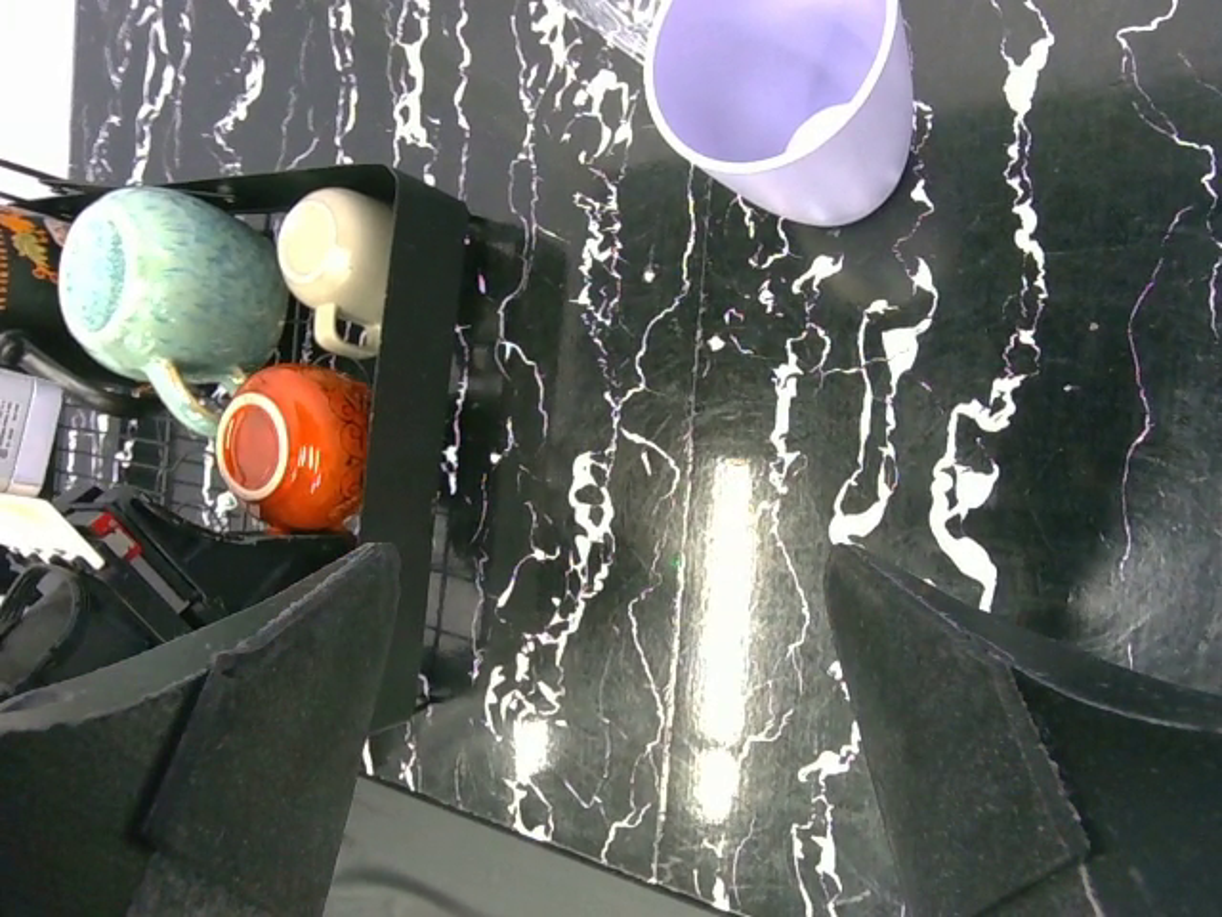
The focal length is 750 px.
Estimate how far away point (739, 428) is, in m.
0.34
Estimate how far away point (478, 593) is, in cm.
40.8
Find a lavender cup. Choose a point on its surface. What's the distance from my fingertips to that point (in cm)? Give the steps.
Where the fingertips would meet: pixel (609, 564), depth ≈ 14.9 cm
Lavender cup: pixel (774, 86), depth ≈ 28.4 cm
Forward = object depth - fingertip depth = 28.4 - 14.9 = 13.5 cm
Right of the fingertips ≈ 6.1 cm
Down from the fingertips ≈ -16.5 cm
Straight-line distance = √(forward² + right² + down²) = √(13.5² + 6.1² + (-16.5)²) = 22.2 cm
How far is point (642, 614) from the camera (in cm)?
35.9
